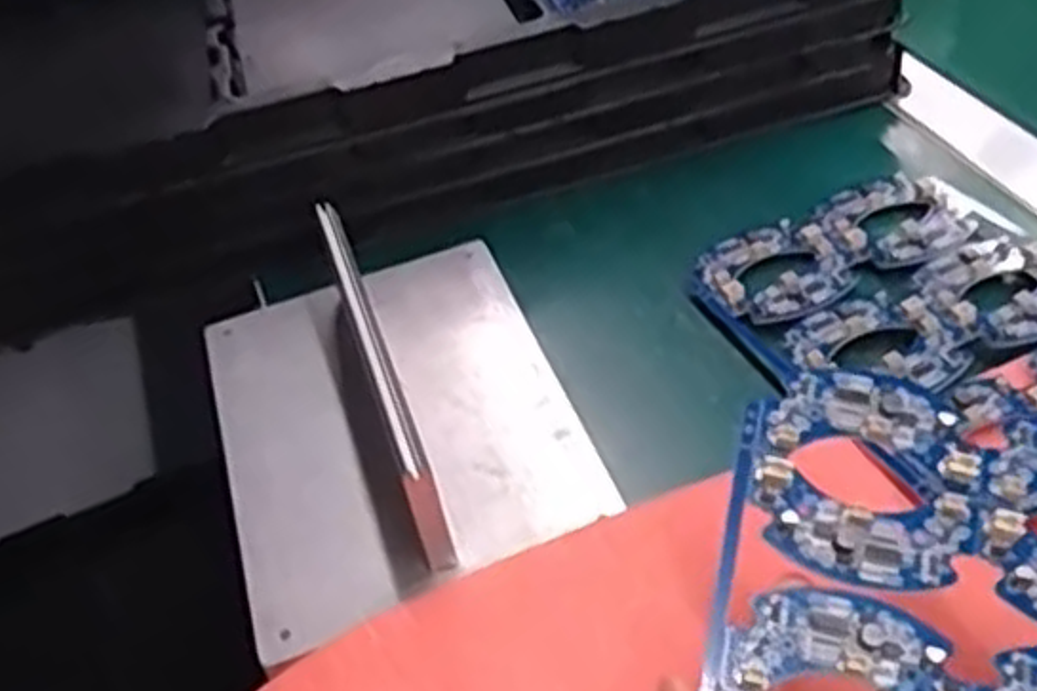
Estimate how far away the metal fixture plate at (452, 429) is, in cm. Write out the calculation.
Edges: (252, 635), (608, 470)
Physical size ≈ 16.3 cm
Size in the image = sqrt((608 - 252)^2 + (635 - 470)^2) = 392 px
Focal length ≈ 1140 px
Depth = focal length * physical size / size in the image = 1140 * 16.3 / 392 = 47.4 cm
